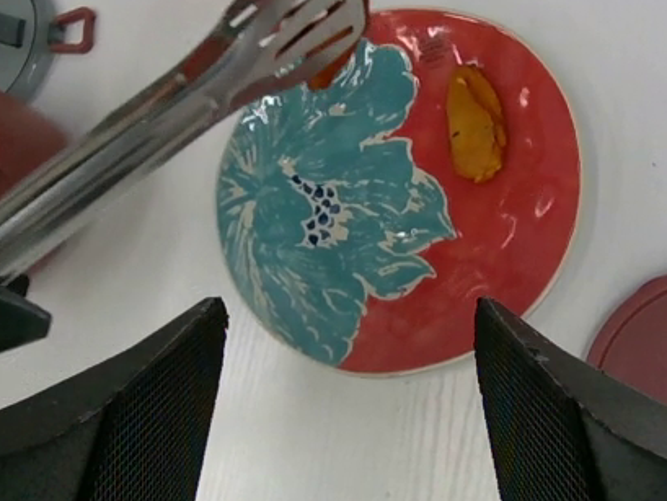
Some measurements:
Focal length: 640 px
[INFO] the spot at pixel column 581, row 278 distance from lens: 33.1cm.
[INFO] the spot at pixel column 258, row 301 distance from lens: 37.0cm.
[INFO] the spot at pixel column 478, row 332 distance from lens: 14.4cm.
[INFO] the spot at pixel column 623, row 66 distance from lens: 34.5cm.
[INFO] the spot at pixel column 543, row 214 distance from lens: 32.4cm.
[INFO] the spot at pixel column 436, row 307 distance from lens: 34.2cm.
